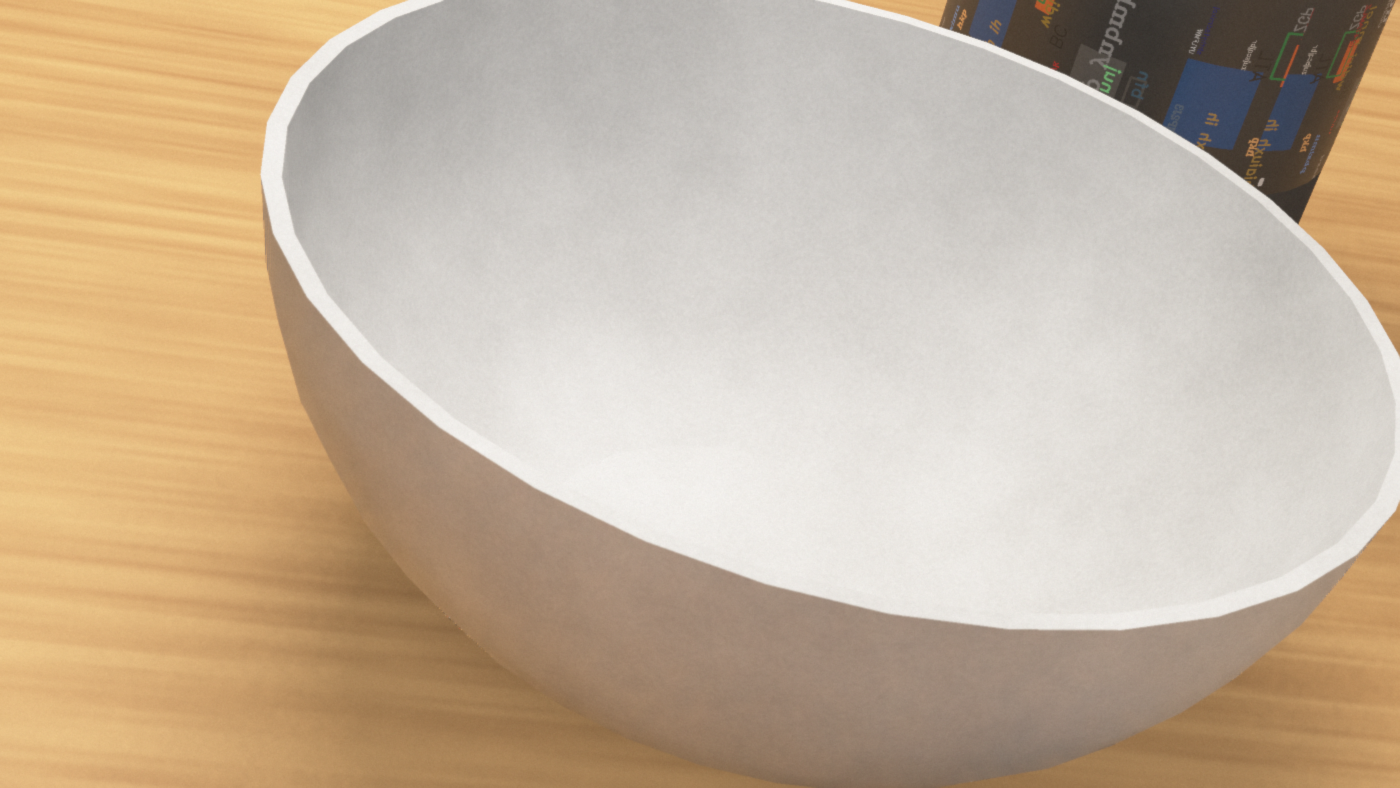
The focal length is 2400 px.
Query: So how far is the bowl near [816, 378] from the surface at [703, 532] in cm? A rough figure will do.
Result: 5cm.
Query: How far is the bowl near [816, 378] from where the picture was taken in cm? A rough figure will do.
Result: 45cm.
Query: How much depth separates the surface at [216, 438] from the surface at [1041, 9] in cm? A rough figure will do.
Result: 7cm.
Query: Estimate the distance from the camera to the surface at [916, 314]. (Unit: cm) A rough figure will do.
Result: 45cm.
